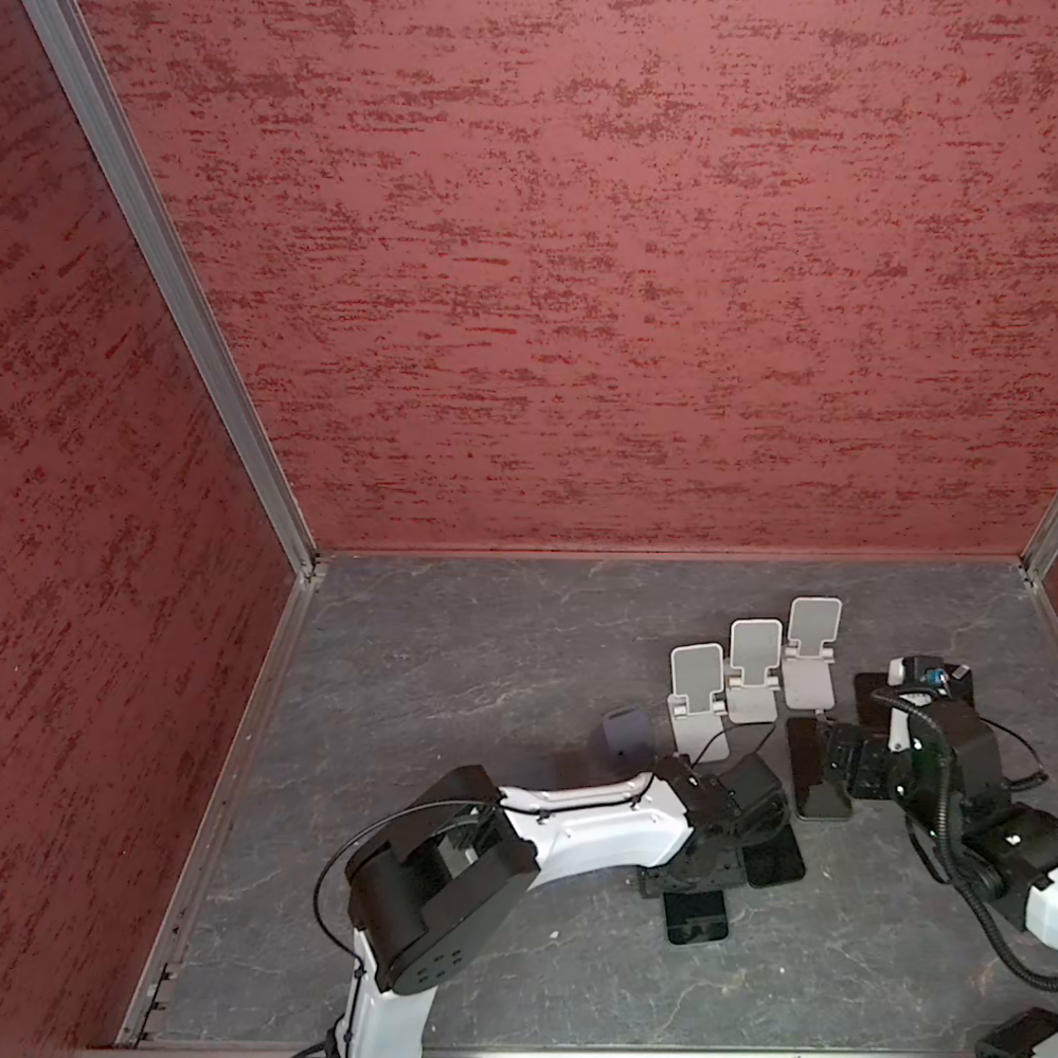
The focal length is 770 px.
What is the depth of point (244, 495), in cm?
109.2
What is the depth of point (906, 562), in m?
1.234
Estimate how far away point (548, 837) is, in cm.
52.0
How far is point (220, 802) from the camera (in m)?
1.017
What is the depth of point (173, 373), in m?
0.931
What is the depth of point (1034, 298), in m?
0.934
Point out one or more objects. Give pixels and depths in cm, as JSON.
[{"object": "black phone tilted back", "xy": [766, 868], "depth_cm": 89.1}, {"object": "black phone on left stand", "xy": [802, 772], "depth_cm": 98.0}, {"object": "grey round-base phone stand", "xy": [626, 733], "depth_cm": 95.5}]
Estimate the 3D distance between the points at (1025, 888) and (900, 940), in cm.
35.0
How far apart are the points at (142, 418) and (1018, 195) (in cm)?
100.7
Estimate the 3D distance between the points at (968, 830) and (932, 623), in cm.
59.7
